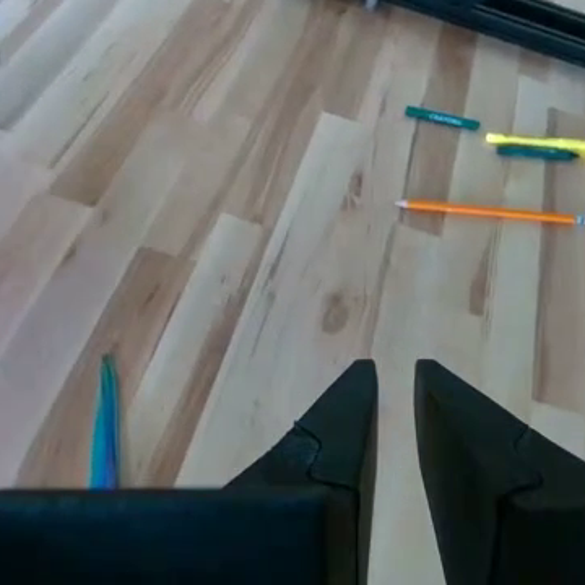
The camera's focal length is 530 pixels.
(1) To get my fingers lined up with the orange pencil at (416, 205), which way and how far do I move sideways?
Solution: Right by 44 mm.
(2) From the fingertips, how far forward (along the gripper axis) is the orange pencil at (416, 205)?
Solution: 359 mm.
